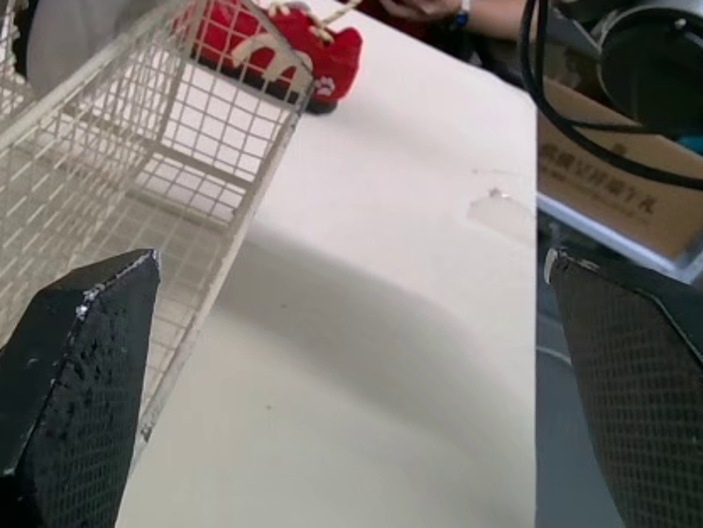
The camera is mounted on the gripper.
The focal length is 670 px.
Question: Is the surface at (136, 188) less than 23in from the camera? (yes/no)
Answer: yes

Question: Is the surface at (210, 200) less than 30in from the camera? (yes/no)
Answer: yes

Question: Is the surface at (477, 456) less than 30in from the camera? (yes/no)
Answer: yes

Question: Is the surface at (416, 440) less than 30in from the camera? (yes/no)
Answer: yes

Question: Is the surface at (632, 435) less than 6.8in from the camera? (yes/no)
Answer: yes

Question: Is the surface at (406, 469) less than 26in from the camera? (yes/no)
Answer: yes

